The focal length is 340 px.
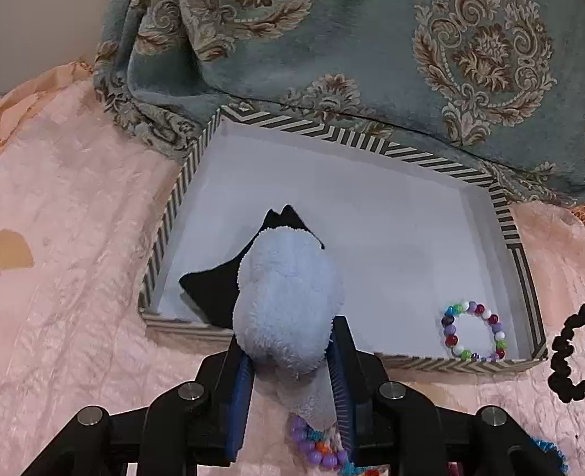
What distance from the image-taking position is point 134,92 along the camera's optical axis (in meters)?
0.330

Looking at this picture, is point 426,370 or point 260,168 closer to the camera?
point 426,370

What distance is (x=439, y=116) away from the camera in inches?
14.01

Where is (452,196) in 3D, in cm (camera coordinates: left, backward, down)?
(-18.6, -35.9, -4.9)

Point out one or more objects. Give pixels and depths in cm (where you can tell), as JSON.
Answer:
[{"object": "striped box", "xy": [521, 264], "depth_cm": 28.4}, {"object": "multicolour bracelet", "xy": [475, 330]}, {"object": "fluffy blue scrunchie", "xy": [288, 297], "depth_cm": 9.8}]

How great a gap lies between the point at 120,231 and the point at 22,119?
0.813ft

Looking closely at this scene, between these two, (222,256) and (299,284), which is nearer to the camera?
(299,284)

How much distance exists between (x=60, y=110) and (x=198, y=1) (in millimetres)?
217

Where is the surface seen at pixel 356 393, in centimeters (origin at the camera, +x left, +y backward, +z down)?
(-1.6, -7.8, 3.9)

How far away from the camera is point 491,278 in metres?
0.303

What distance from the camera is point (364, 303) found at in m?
0.262

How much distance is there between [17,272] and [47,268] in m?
0.032

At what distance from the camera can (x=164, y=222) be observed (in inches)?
9.11

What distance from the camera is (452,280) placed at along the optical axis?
0.953ft

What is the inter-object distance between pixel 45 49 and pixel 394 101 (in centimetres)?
53.6

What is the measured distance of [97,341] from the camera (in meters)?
0.188

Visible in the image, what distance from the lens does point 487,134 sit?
1.216 feet

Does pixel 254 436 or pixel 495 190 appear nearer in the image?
pixel 254 436
